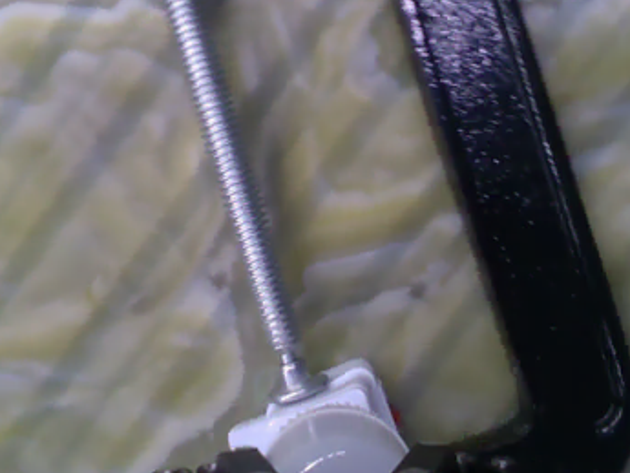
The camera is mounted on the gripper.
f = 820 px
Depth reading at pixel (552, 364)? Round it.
roughly 32 centimeters
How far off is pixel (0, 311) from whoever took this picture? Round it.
roughly 35 centimeters
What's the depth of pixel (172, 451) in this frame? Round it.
roughly 35 centimeters
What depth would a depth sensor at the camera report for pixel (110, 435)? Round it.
roughly 35 centimeters
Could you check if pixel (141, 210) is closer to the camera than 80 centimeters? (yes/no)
yes
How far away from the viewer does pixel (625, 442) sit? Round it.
roughly 32 centimeters
